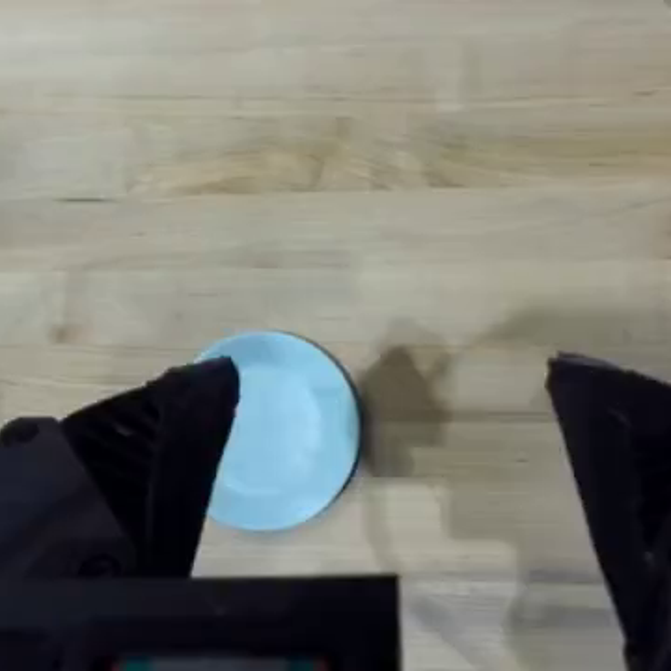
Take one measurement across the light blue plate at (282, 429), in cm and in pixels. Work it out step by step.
Physical size ≈ 11.3 cm
Edge pixels: (272, 332), (289, 528)
Apparent size = √((289 - 272)² + (528 - 332)²) = 197 px
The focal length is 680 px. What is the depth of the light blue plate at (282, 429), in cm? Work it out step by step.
Distance from the camera = focal length · physical size / apparent size = 680 · 11.3 / 197 = 39.0 cm
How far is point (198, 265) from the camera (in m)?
0.41
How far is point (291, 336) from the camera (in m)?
0.40
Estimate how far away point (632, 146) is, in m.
0.39
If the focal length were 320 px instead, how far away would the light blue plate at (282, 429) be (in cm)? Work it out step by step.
Distance from the camera = focal length · physical size / apparent size = 320 · 11.3 / 197 = 18.4 cm
